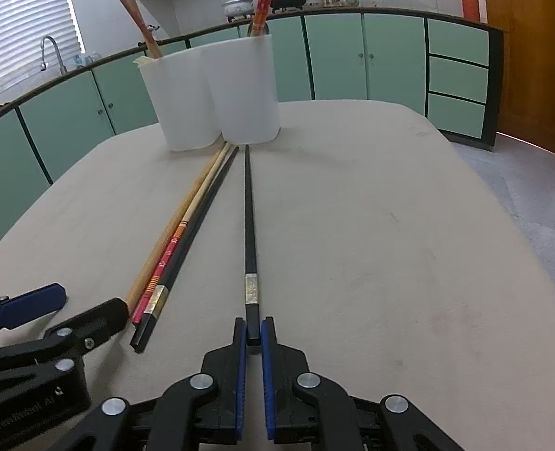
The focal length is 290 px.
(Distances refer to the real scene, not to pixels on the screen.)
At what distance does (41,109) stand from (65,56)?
828 millimetres

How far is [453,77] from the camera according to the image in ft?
4.098

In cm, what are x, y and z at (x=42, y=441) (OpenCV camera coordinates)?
(-12.0, 11.0, 7.5)

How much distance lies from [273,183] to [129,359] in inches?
6.80

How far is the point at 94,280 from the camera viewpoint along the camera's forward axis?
170 millimetres

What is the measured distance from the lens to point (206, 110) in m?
0.308

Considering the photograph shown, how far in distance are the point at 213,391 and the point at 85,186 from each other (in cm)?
36.3

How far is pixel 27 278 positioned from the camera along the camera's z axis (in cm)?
18.4

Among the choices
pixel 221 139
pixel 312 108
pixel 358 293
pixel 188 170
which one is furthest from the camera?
pixel 312 108

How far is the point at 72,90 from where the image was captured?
44.84 inches

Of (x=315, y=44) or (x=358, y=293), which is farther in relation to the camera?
(x=315, y=44)

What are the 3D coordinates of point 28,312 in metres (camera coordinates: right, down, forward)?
(-0.159, 0.052, 0.124)

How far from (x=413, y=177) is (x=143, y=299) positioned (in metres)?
0.225

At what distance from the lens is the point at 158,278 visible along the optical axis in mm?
161

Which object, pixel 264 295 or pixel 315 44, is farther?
pixel 315 44

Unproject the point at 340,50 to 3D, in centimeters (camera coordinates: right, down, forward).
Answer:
(40.1, -107.8, 148.3)

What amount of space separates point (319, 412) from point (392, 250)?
0.388 ft

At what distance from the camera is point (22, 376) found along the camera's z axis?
0.179ft

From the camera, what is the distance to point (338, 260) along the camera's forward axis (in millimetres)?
159

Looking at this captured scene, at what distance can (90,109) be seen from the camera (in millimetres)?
1276

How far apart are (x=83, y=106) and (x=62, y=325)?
167.5 centimetres

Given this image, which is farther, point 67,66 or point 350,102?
point 67,66

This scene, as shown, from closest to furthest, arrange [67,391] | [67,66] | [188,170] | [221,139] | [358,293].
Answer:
[67,391], [358,293], [188,170], [221,139], [67,66]
